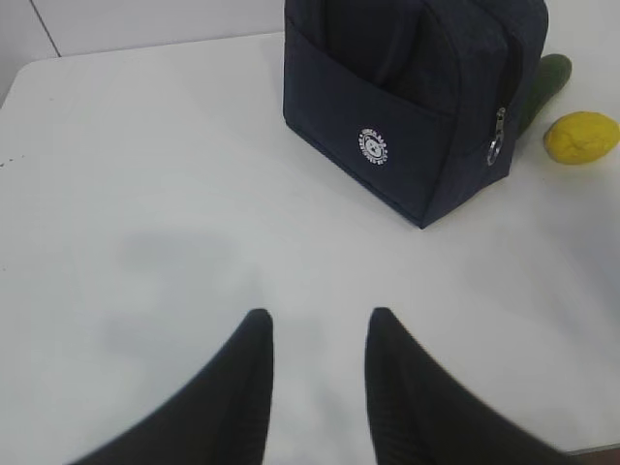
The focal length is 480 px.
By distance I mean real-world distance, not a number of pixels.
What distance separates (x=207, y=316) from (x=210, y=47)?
0.41 meters

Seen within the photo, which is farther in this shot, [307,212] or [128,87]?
[128,87]

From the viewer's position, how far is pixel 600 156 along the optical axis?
1.544ft

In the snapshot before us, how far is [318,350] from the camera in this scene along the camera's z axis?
1.222 ft

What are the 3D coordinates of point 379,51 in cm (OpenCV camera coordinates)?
(5.3, -12.7, 36.7)

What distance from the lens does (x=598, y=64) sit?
23.12 inches

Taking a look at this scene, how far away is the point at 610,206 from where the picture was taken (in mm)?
447

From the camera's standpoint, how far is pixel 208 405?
7.6cm

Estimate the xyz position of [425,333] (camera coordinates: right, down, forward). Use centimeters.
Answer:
(9.1, 9.2, 37.6)

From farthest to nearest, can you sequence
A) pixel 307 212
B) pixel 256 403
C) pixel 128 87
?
pixel 128 87 → pixel 307 212 → pixel 256 403

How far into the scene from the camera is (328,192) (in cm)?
47.8

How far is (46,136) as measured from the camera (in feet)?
1.82

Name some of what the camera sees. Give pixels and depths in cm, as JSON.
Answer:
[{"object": "bag", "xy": [413, 92], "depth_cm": 36.5}, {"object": "lemon", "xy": [579, 137], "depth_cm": 45.8}]

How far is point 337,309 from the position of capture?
39.4cm

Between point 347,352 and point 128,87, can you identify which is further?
point 128,87

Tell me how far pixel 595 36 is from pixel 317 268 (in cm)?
50.4

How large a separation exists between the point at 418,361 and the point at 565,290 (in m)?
0.36

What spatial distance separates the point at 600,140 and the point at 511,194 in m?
0.10
